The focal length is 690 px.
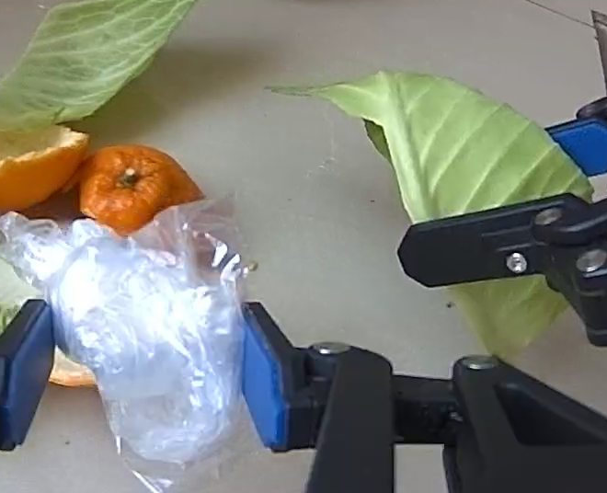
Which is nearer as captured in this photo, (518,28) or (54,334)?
(54,334)

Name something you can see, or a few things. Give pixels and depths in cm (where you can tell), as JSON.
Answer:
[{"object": "long cabbage leaf", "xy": [108, 43], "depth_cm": 32.0}, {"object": "tangerine", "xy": [131, 185], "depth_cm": 24.6}, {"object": "crumpled clear plastic bag", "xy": [154, 326]}]

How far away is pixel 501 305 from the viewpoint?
0.20 meters

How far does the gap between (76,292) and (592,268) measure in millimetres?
108

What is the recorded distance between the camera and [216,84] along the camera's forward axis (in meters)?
0.35

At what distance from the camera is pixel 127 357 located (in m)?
0.14

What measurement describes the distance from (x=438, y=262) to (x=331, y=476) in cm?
11.5

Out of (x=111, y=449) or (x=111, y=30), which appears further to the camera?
(x=111, y=30)

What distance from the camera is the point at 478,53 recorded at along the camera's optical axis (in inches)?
16.69

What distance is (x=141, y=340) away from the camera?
0.460ft

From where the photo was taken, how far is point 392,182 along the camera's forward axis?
331 millimetres

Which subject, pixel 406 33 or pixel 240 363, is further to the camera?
pixel 406 33

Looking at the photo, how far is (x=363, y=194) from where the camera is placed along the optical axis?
0.32 metres

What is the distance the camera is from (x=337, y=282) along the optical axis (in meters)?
0.29

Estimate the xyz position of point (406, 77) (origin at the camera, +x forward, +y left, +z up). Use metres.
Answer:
(0.209, -0.033, 0.051)

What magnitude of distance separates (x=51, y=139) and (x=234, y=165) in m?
0.09

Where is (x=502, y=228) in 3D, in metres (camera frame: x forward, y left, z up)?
(0.163, -0.049, 0.003)

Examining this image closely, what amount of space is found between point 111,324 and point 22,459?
102mm
